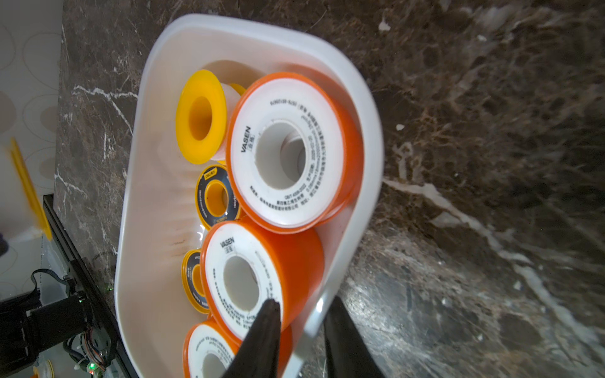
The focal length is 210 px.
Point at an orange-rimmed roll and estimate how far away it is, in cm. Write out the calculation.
Location: (286, 201)
Edges: (256, 82), (325, 221)
Size in pixels = sqrt((325 - 256)^2 + (221 - 82)^2) = 155 px
True size: about 7.2 cm
Depth = focal length * true size / size in pixels = 210 * 7.2 / 155 = 9.8 cm
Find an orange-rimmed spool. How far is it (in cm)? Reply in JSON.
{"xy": [215, 348], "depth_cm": 14.3}
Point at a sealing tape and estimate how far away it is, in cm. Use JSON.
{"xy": [209, 99], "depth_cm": 13.5}
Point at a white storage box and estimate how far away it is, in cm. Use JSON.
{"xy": [240, 49], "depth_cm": 11.6}
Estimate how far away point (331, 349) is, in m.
0.074
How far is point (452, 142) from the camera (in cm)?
11.4
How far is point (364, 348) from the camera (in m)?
0.065
